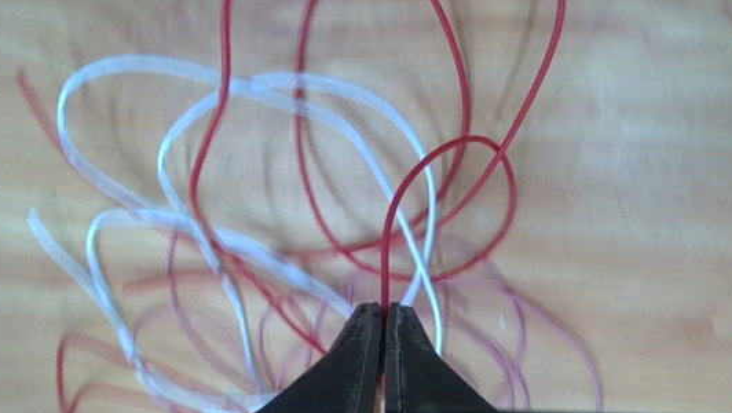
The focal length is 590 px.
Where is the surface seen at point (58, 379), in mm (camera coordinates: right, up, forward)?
(-134, -76, 256)

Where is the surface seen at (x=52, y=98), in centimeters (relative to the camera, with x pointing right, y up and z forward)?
(-10.6, 3.6, 20.5)

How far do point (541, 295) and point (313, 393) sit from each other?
0.13 meters

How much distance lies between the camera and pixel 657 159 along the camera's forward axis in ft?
0.56

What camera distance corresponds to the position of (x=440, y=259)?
0.650ft

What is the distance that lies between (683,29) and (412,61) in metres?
0.07

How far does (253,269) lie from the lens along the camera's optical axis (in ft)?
0.70

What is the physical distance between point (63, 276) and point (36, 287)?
0.01 meters

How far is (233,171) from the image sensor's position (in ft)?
0.66

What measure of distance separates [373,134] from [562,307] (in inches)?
3.36

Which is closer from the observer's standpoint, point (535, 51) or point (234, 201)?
point (535, 51)

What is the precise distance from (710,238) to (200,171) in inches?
6.51

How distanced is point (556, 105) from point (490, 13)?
1.27 inches

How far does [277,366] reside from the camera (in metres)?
0.23

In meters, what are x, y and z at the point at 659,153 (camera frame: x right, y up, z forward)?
(0.086, 0.015, 0.171)

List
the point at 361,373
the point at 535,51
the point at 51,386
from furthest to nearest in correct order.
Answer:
1. the point at 51,386
2. the point at 535,51
3. the point at 361,373

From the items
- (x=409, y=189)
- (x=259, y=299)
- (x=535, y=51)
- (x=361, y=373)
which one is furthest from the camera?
(x=259, y=299)

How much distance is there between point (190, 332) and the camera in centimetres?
23.1

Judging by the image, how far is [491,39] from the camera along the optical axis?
16.9 centimetres

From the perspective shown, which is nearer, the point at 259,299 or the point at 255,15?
the point at 255,15

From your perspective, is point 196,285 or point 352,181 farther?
point 196,285

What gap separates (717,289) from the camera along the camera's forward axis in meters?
0.18

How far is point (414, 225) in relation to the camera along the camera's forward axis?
0.641 ft
